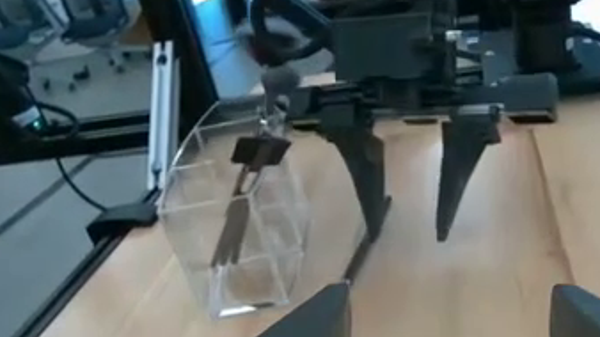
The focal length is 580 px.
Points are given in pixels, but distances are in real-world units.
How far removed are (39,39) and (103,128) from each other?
4092 mm

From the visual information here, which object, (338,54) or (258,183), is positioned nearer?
(338,54)

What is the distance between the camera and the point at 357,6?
32.0 cm

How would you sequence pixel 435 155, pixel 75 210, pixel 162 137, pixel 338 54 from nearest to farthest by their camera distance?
pixel 338 54 < pixel 435 155 < pixel 162 137 < pixel 75 210

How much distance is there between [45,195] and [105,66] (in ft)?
6.625

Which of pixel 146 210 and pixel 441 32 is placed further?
pixel 146 210

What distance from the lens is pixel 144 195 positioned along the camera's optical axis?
21.52 inches

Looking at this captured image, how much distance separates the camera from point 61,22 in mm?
4406

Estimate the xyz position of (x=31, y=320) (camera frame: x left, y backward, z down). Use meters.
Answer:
(0.176, -0.413, 0.102)

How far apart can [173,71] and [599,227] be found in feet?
1.394

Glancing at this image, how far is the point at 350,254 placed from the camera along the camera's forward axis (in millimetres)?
386

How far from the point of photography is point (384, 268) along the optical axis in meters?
0.362

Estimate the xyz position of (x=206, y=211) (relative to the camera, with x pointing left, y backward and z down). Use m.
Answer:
(0.052, -0.346, 0.026)

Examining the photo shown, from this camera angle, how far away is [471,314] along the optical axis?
0.990 feet

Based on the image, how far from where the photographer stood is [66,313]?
413mm

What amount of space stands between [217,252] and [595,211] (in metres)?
0.243

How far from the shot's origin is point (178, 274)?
419 millimetres

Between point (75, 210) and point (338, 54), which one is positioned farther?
point (75, 210)

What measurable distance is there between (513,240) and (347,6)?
0.579ft

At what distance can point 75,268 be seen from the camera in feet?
1.525

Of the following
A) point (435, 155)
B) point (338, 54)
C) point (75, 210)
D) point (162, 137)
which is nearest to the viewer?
point (338, 54)

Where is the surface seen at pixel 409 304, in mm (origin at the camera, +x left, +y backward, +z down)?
(-64, -325, 79)
